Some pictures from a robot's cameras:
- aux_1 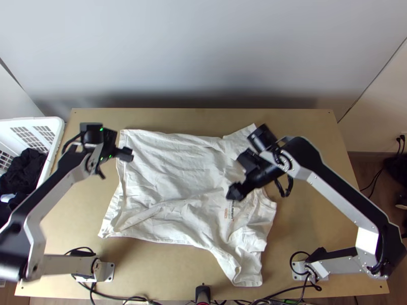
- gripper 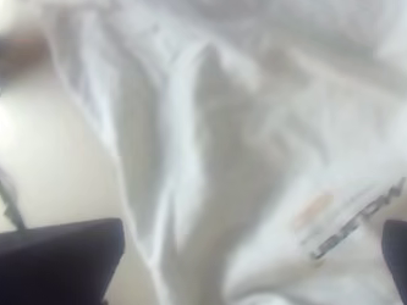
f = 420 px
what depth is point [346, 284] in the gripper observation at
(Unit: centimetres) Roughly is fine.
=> The camera is 25 centimeters from point [346, 284] in the gripper observation.
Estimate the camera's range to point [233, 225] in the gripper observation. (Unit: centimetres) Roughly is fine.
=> Roughly 30 centimeters from the viewpoint.
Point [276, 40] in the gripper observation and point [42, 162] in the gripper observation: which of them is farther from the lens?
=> Point [42, 162] in the gripper observation, it's more distant.
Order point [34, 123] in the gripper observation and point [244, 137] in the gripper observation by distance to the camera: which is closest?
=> Point [244, 137] in the gripper observation is nearer the lens.
